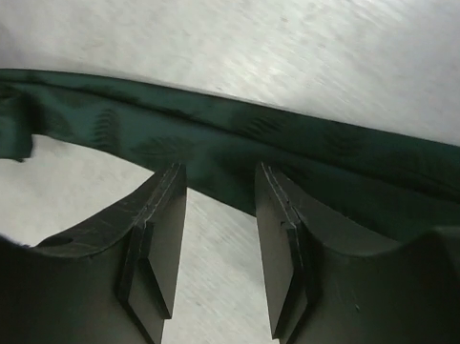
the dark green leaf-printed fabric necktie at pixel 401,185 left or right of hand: right
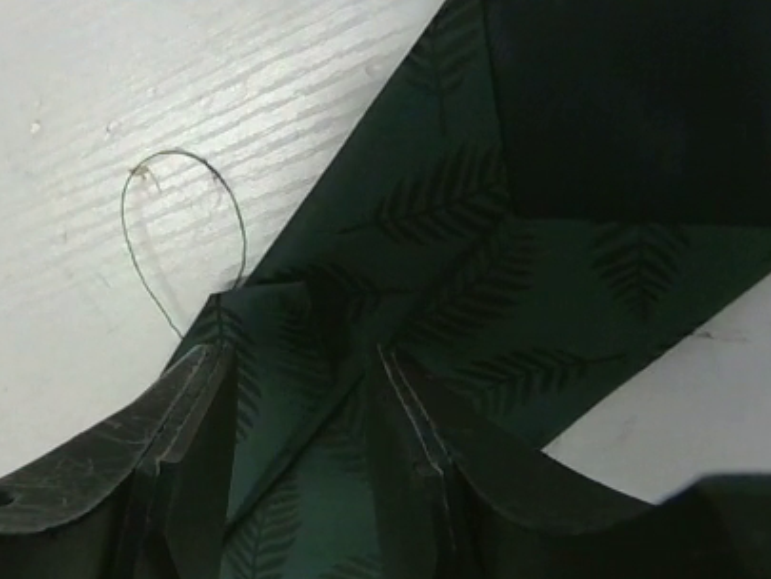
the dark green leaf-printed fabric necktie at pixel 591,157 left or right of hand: right
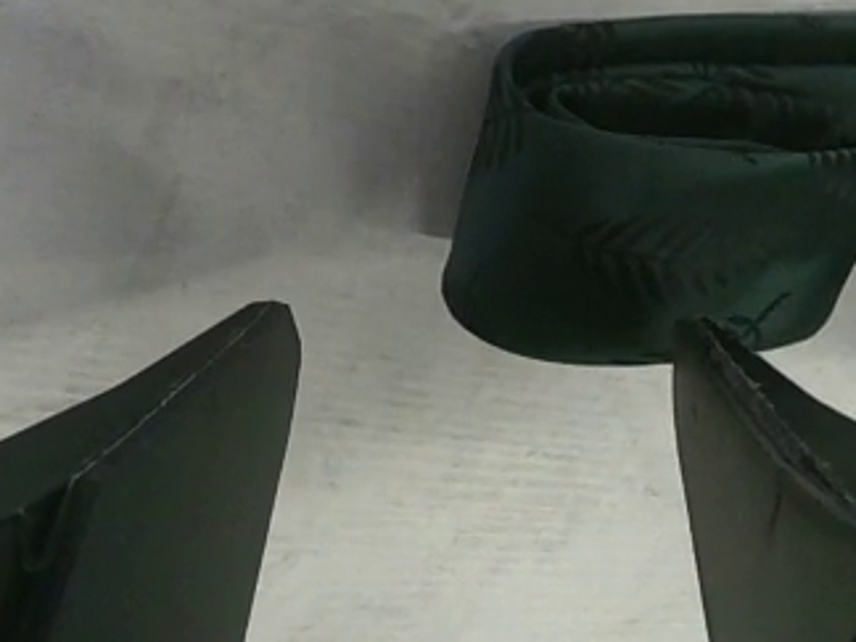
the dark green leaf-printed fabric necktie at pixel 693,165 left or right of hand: right
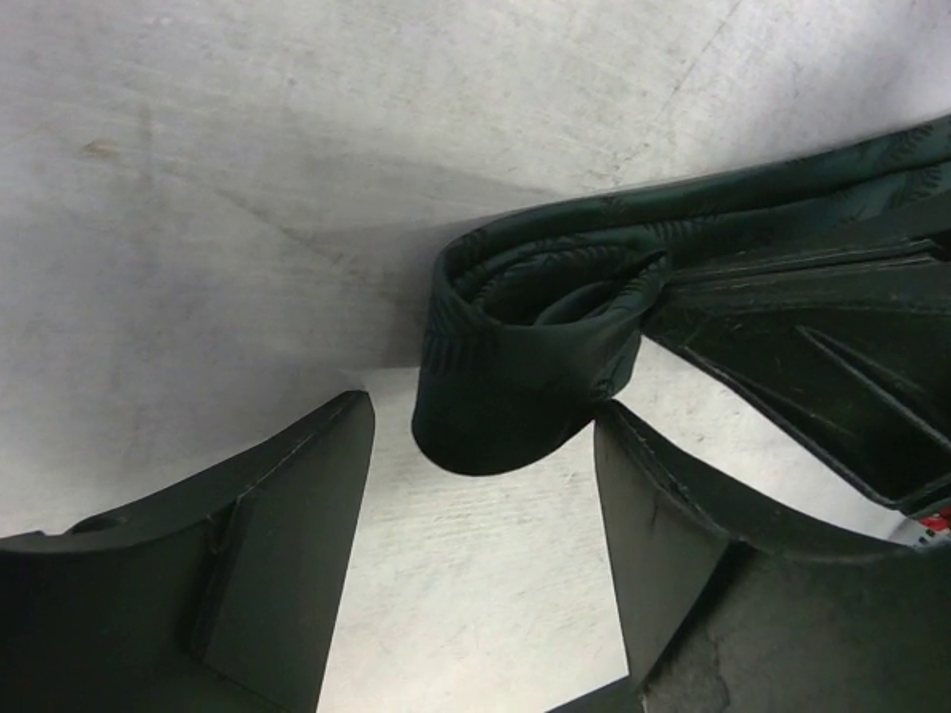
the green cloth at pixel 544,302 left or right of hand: right
